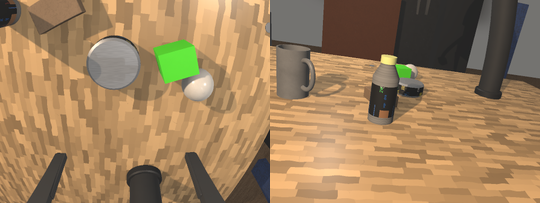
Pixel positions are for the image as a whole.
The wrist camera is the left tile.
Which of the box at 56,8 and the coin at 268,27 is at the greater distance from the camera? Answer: The coin
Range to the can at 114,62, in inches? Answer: Approx. 10.7 inches
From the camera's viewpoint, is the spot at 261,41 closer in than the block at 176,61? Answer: No
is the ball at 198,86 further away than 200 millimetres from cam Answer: Yes
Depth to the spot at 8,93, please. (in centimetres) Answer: Approx. 32.7 centimetres
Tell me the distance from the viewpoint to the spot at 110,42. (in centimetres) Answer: Approx. 25.6 centimetres
